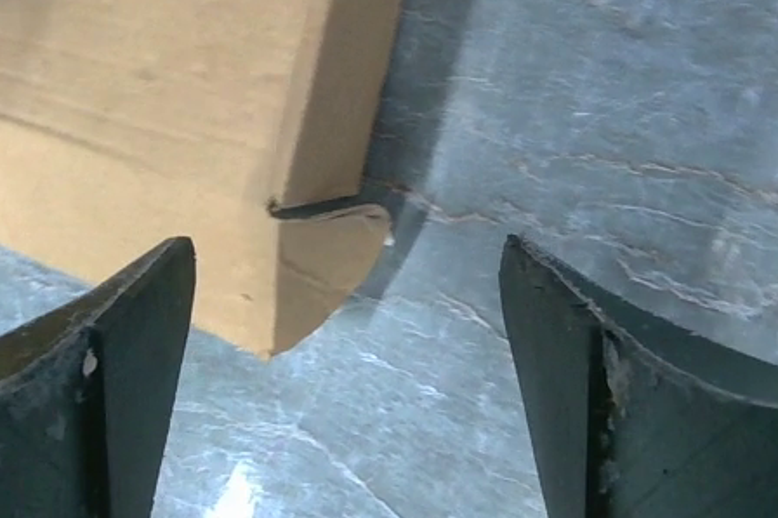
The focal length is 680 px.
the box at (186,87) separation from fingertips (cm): 7
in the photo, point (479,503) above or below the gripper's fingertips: below
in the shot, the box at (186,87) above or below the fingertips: above
